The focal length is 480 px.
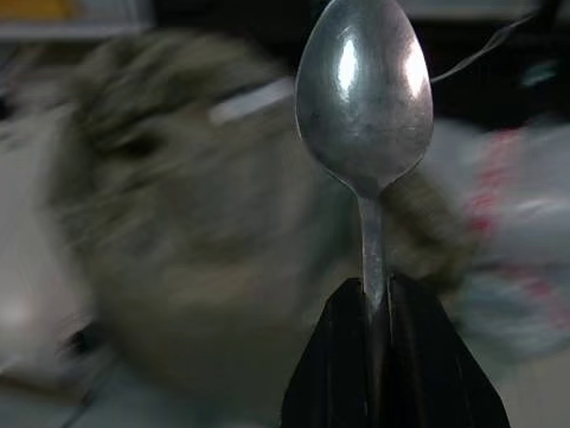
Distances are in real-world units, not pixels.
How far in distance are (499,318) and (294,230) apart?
1.589 feet

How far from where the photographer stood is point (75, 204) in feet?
2.078

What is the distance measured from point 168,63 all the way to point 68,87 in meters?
0.140

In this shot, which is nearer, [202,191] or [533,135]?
[202,191]

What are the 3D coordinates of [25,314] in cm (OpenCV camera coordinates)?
(-51.9, 20.3, 99.5)

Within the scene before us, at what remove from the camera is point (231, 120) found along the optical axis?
0.621 meters

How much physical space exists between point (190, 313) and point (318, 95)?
47.3 centimetres

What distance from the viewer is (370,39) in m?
0.129

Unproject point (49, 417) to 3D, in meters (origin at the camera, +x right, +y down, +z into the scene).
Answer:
(-0.412, 0.358, 0.860)

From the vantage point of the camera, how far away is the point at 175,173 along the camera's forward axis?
603mm

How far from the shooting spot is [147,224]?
600 mm

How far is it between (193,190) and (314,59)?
47.2cm

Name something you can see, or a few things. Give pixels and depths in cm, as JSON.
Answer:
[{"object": "metal spoon", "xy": [365, 83], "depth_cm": 12.5}]

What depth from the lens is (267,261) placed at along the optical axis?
1.826 feet

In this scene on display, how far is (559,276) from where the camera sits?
0.822m

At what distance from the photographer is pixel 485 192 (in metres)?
0.796

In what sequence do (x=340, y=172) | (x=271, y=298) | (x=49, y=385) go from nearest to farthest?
1. (x=340, y=172)
2. (x=271, y=298)
3. (x=49, y=385)

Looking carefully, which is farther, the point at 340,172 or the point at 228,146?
the point at 228,146
